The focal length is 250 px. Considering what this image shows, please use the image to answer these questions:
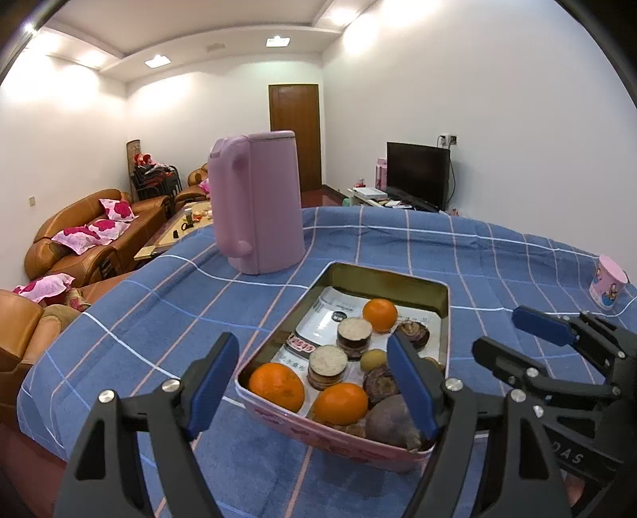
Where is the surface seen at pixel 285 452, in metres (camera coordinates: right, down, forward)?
(-0.020, 0.136, 0.147)

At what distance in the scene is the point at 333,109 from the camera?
3.296m

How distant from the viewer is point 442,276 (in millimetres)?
350

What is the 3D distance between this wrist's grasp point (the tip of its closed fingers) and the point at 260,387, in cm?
6.5

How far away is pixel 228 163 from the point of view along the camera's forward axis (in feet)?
0.835

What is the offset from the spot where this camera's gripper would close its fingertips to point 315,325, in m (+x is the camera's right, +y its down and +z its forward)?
(0.004, 0.024, 0.134)

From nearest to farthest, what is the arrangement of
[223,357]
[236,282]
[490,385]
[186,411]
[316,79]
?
1. [186,411]
2. [223,357]
3. [490,385]
4. [236,282]
5. [316,79]

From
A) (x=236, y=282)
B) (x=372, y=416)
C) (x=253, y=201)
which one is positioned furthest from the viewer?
(x=236, y=282)

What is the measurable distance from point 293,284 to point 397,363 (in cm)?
26.2

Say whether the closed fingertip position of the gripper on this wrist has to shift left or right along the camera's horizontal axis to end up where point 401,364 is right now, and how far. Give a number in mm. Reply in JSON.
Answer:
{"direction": "right", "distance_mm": 39}

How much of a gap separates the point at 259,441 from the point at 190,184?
3912 mm

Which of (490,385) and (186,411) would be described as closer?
(186,411)

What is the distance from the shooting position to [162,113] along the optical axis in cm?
290.6

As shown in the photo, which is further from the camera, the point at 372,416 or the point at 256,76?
the point at 256,76

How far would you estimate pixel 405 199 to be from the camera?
1.856m

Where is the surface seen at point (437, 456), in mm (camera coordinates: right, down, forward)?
(34, 50, 45)

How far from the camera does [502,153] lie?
974mm

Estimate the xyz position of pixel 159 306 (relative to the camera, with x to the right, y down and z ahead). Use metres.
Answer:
(-0.209, 0.047, 0.285)

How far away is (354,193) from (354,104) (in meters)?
1.468

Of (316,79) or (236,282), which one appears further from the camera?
(316,79)

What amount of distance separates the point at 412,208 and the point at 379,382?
1817 mm

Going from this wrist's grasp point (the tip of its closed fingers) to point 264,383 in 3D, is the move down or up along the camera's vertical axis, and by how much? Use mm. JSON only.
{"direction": "down", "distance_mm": 44}

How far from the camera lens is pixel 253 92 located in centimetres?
322.1

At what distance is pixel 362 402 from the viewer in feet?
0.534

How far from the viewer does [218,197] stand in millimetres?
266

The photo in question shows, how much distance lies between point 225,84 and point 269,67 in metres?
0.813

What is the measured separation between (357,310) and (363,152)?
294.6 cm
